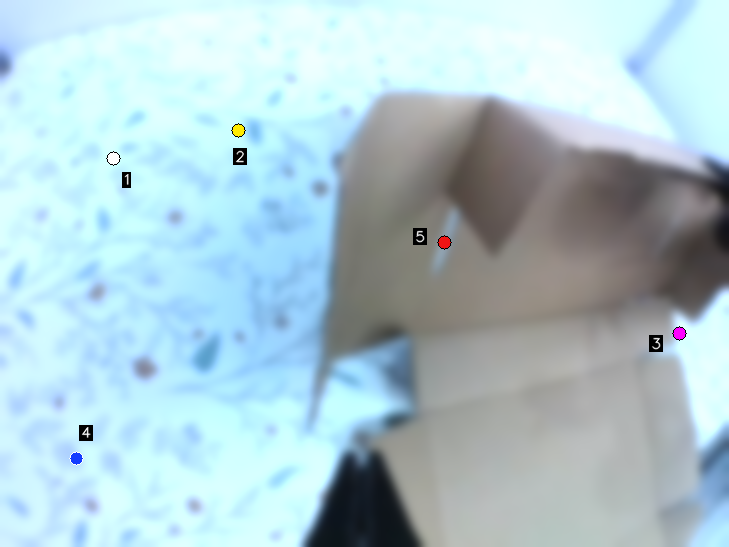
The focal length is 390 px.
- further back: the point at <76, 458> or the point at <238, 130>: the point at <238, 130>
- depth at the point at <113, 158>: 30.7 centimeters
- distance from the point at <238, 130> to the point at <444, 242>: 23.7 centimeters
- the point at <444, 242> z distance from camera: 22.4 centimeters
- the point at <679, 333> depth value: 36.6 centimeters
